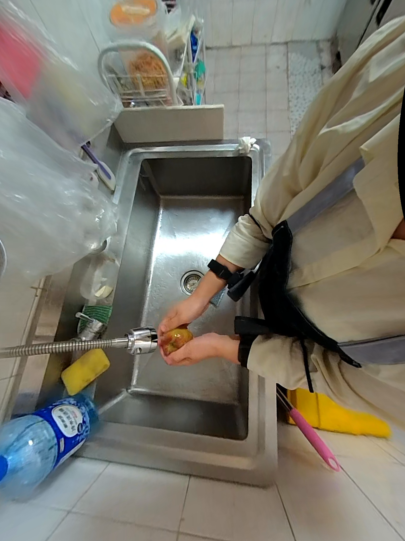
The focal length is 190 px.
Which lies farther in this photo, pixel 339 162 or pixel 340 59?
pixel 340 59

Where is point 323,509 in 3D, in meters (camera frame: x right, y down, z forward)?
(0.252, 0.496, 0.383)

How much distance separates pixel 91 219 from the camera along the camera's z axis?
0.956ft

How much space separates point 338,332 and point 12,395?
0.64 meters

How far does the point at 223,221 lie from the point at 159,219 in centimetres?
29.5

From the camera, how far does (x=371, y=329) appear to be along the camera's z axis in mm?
188

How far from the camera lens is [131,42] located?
1.635 feet

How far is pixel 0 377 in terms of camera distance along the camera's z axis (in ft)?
1.30

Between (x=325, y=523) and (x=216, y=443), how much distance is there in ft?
0.76

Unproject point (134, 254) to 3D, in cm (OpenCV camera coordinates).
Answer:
(-26.4, -6.2, 74.2)

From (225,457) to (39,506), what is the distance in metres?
0.37

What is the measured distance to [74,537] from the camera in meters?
0.29

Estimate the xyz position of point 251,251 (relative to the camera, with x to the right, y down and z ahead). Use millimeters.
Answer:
(103, -40, 398)

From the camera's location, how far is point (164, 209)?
904 millimetres

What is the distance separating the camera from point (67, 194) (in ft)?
0.87

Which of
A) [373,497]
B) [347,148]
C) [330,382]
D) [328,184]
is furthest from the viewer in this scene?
[373,497]

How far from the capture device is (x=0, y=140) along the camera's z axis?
0.26 metres

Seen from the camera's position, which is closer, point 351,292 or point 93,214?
point 351,292

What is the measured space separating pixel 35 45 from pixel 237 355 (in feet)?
1.98

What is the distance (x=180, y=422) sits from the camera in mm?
508

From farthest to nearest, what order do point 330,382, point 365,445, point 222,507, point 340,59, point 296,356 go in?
point 340,59
point 365,445
point 222,507
point 296,356
point 330,382

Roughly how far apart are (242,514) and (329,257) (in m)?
0.50

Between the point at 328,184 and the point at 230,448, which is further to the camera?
the point at 230,448
